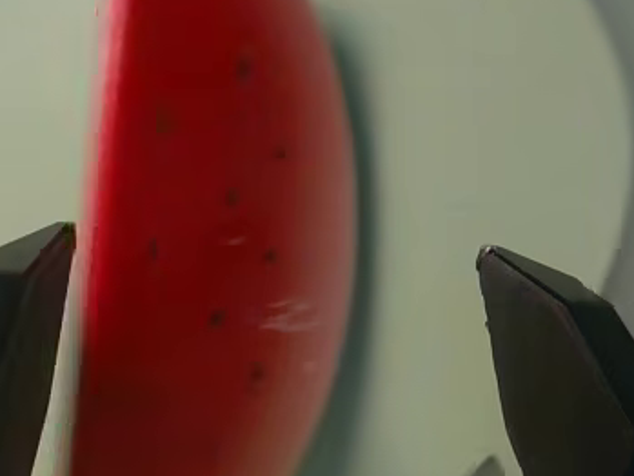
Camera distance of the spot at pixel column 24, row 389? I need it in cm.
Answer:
Around 9.5 centimeters.
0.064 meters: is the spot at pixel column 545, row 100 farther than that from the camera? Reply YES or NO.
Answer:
YES
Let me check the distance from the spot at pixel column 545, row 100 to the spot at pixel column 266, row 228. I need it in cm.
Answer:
It's about 6.0 centimeters.
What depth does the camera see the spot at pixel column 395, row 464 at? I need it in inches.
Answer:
The depth is 6.1 inches.
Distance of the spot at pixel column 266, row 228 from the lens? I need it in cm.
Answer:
13.1 centimeters from the camera.
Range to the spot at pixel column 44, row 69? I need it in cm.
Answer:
The depth is 16.4 centimeters.
